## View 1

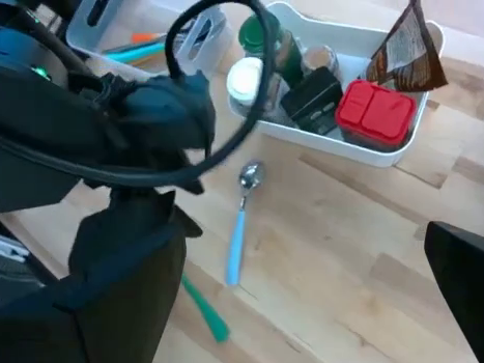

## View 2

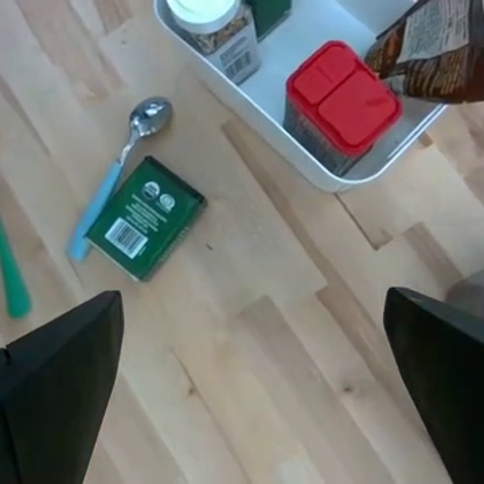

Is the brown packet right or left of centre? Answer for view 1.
right

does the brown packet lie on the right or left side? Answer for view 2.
right

